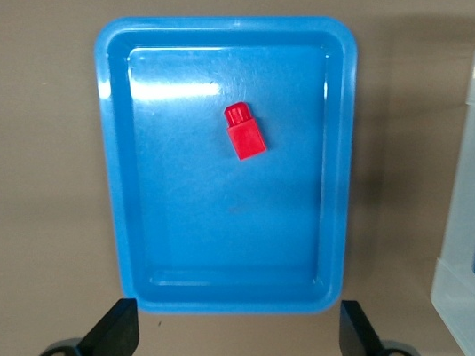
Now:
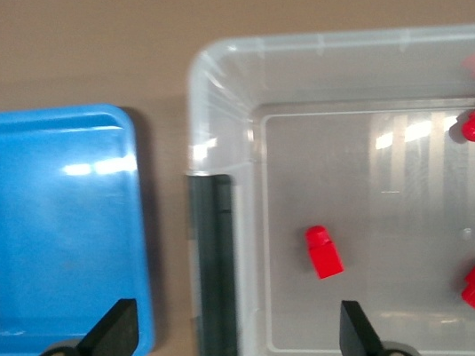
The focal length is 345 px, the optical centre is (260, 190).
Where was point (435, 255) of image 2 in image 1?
out of view
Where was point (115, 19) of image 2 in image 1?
out of view
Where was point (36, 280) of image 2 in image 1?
[195, 224]
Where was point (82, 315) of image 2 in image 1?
[245, 262]
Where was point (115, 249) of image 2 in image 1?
[296, 191]
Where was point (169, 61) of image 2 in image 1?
out of view
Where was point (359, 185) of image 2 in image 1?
out of view
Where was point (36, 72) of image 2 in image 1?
out of view
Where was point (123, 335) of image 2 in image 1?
on the gripper
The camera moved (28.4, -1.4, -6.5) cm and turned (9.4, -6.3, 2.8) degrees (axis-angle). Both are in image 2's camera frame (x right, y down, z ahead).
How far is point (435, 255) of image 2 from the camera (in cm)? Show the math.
Same point in image 1: out of view, so can't triangulate
Depth by eye ~ 42.4 cm
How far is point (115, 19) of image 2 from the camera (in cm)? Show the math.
Same point in image 1: out of view, so can't triangulate
Depth by eye ~ 43.3 cm
